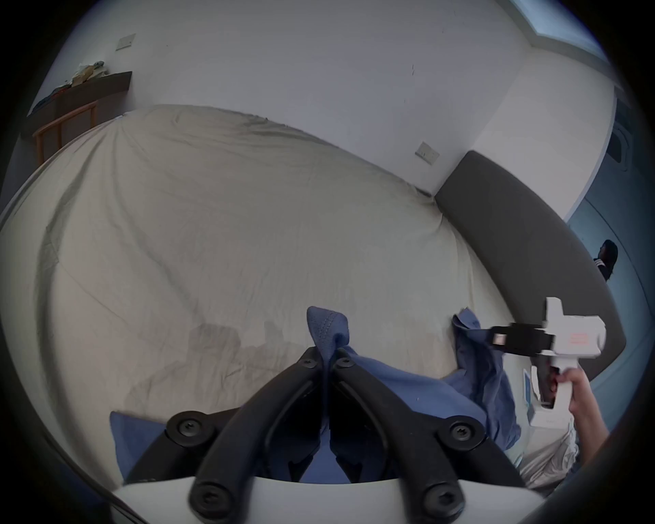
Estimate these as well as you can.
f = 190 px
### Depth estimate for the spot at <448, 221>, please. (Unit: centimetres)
101.0cm

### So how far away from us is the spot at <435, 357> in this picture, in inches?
10.7in

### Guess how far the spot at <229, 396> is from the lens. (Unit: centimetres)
13.5cm

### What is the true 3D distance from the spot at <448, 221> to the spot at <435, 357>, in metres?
1.005m

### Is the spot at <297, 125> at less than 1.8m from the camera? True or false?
true

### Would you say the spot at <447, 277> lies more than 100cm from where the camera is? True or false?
false

